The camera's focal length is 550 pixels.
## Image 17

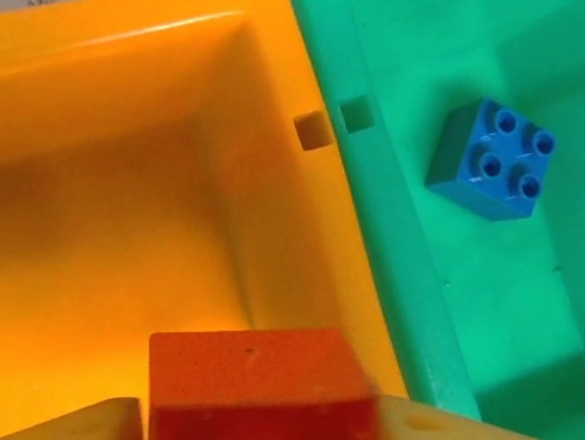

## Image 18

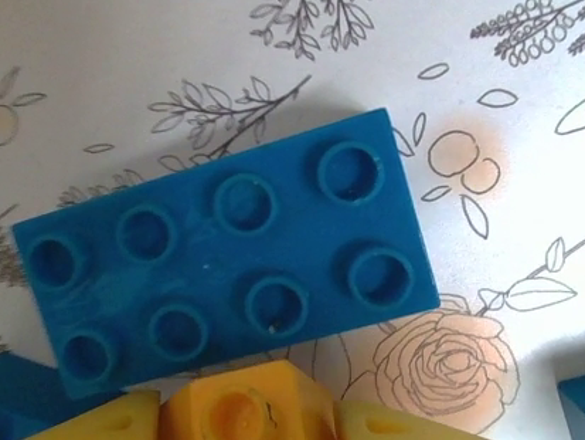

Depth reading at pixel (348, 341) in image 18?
The camera is 10.7 cm from pixel (348, 341) in image 18.
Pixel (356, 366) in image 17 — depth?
Maybe 8.6 cm.
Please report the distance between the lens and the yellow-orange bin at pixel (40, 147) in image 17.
Approximately 14.8 cm.
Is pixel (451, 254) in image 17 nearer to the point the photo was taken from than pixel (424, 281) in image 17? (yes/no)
No
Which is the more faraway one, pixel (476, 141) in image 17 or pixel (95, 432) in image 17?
Pixel (476, 141) in image 17 is deeper.
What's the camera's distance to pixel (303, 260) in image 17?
Estimated at 11.8 cm.
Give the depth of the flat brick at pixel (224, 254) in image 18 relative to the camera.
8.6 cm from the camera.
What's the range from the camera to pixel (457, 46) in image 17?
I'd say 18.4 cm.
